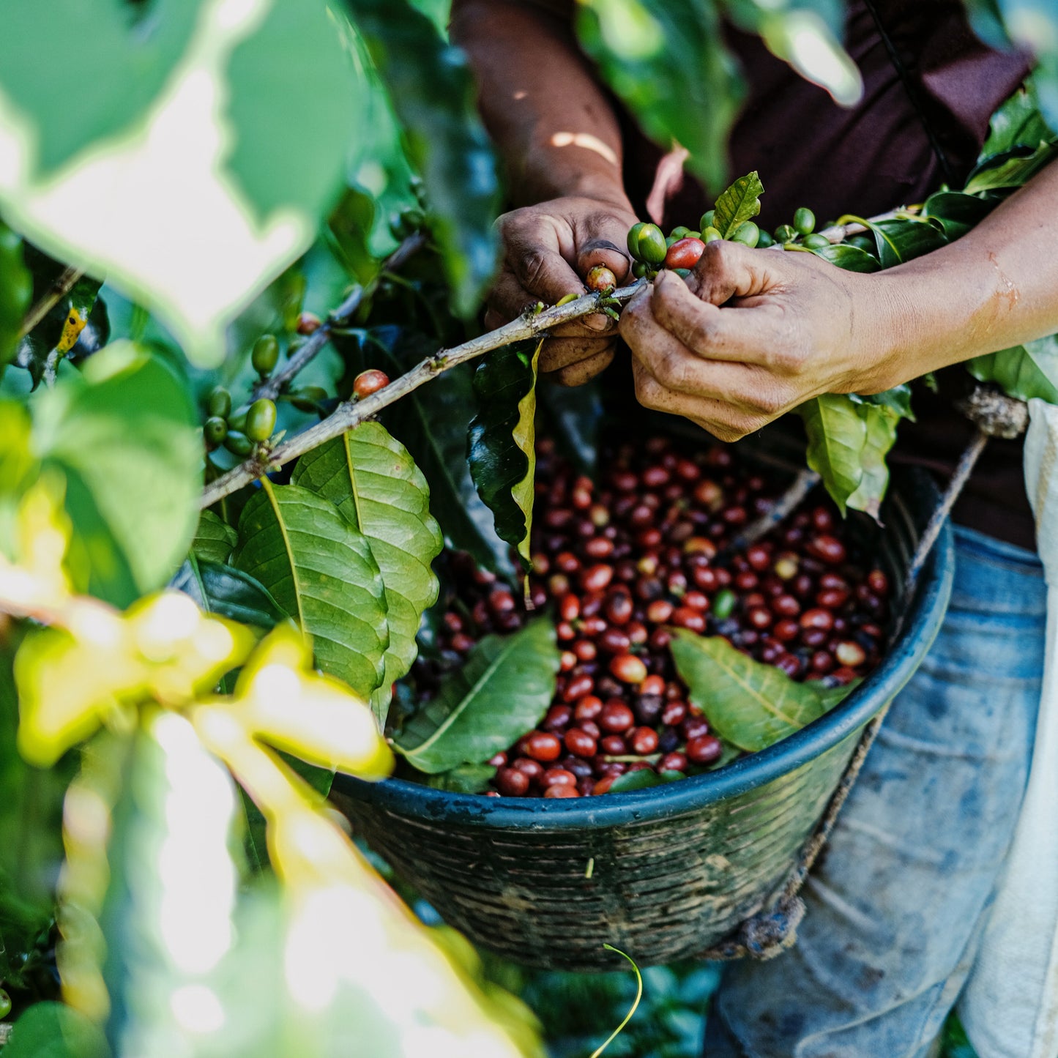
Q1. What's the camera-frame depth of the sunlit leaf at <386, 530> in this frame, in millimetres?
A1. 562 millimetres.

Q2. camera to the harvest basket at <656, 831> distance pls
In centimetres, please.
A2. 57.5 centimetres.

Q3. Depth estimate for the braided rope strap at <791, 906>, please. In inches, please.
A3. 28.1 inches.

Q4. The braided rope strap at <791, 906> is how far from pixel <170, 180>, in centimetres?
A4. 54.1 centimetres.

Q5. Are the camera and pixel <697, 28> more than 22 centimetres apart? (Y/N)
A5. Y.

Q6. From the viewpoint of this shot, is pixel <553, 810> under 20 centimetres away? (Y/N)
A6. N.

